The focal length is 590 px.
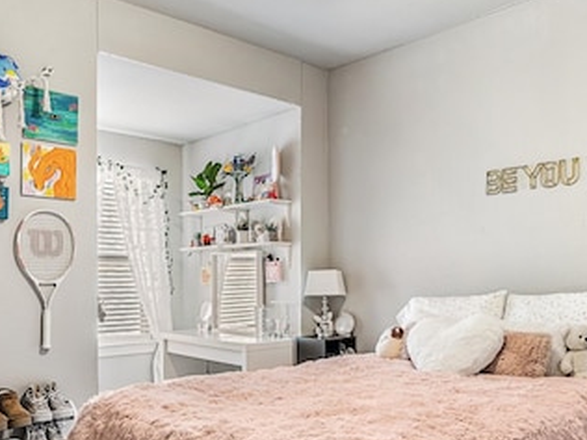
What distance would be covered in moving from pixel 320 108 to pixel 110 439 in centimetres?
301

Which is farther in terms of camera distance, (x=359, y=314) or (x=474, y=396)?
(x=359, y=314)

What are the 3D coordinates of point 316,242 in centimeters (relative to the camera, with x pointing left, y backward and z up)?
(-18, -428, -17)

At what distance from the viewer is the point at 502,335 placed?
8.49 ft

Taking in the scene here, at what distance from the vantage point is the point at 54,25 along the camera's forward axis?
10.7 ft

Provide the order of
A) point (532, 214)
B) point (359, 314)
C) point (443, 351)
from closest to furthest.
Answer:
1. point (443, 351)
2. point (532, 214)
3. point (359, 314)

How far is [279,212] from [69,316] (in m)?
1.73

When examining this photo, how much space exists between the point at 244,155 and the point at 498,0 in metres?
2.27

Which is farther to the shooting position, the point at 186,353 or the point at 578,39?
the point at 186,353

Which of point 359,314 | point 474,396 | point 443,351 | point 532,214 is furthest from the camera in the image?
point 359,314

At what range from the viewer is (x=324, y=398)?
2.12 metres

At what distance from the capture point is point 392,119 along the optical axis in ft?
12.9

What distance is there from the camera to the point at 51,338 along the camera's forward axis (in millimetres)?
3096

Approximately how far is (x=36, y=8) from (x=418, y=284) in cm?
260

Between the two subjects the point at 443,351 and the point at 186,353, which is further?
the point at 186,353

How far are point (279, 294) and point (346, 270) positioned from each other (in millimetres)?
533

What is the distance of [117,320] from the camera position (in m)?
4.90

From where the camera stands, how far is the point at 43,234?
3129mm

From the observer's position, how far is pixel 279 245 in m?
4.29

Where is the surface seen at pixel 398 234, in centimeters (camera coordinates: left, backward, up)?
(-69, -384, -10)

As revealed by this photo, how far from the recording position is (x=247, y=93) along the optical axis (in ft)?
13.3

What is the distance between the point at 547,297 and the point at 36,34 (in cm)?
289

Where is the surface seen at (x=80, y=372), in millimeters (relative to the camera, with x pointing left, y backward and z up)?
(1126, -3193, -820)
